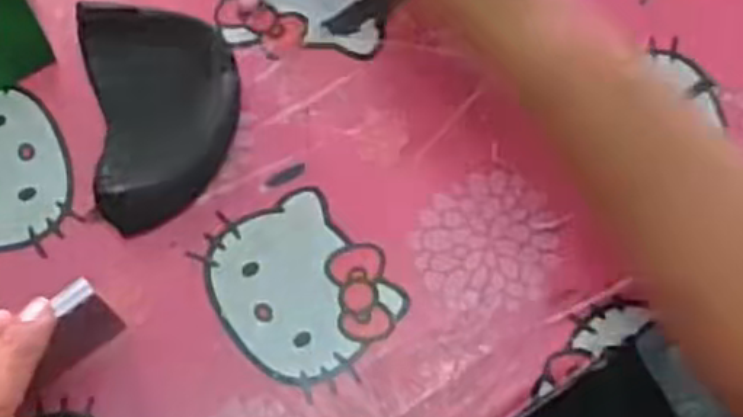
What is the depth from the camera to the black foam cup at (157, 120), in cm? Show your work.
Edge pixels: (118, 4), (141, 234)
Actual size across the view ≈ 10.4 cm
Size in pixels = √((141 − 118)² + (234 − 4)²) = 231 px
Focal length ≈ 990 px
Distance = focal length × actual size / size in pixels = 990 × 10.4 / 231 = 44.6 cm
